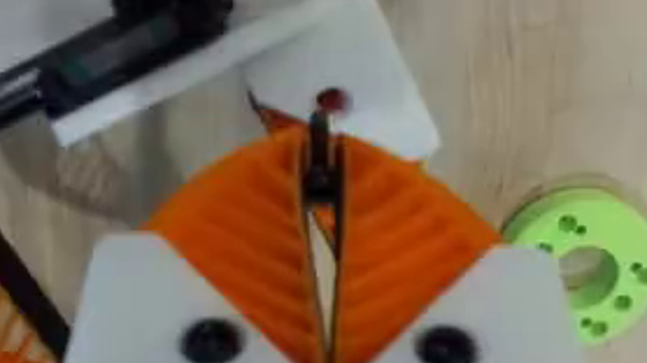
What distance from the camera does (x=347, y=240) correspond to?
0.170 meters

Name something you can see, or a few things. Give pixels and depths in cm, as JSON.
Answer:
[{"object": "holder", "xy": [357, 33], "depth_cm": 21.6}, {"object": "thin black rod", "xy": [320, 138], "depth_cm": 18.8}]

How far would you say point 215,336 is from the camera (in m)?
0.143

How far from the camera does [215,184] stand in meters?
0.177

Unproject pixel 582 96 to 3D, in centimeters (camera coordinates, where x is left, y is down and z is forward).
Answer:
(-13.2, -4.3, 43.3)

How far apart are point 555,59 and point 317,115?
0.867 feet

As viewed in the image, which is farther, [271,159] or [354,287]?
[271,159]

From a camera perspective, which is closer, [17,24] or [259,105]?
[17,24]

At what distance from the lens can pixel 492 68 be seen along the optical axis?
1.384 ft

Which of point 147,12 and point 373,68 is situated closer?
point 147,12

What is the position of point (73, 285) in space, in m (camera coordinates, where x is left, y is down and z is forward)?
(0.130, 0.054, 0.446)

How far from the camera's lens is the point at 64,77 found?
0.658 feet

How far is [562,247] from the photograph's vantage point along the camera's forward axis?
1.455ft

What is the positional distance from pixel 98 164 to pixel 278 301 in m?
0.285

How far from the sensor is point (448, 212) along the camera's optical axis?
173 millimetres

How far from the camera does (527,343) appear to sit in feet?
0.471

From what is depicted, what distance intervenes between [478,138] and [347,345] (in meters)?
0.304

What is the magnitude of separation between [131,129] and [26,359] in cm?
16.6
